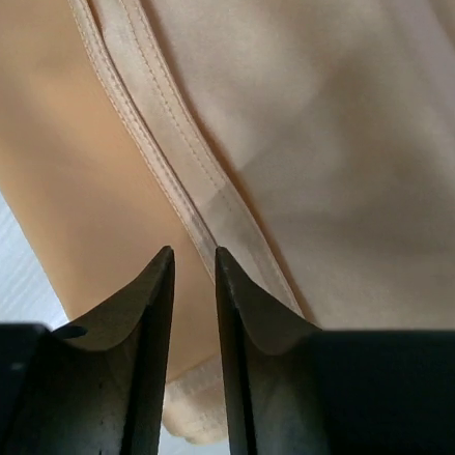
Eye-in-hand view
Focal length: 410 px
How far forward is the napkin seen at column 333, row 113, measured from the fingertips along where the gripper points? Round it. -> 2 centimetres
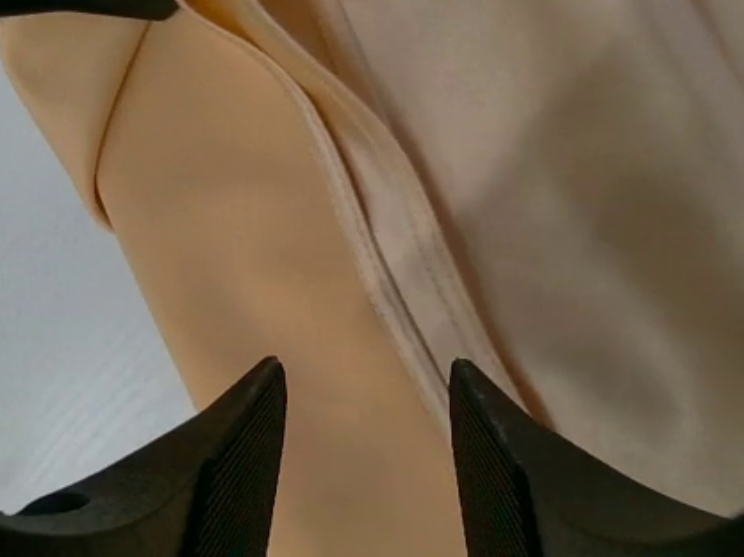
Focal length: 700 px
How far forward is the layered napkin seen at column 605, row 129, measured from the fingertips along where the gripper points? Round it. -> 5 centimetres
